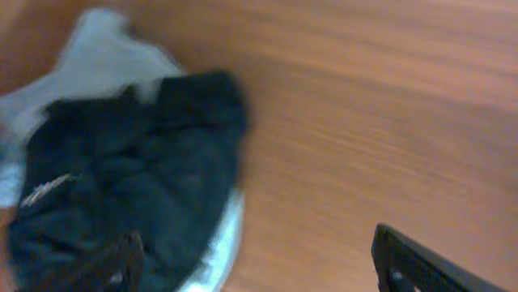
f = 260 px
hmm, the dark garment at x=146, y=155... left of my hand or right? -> left
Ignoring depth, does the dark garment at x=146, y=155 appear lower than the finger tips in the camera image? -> no
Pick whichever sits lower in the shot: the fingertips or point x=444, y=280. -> point x=444, y=280
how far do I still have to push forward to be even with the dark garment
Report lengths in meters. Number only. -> 0.153
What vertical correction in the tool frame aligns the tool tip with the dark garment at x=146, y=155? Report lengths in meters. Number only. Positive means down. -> 0.047
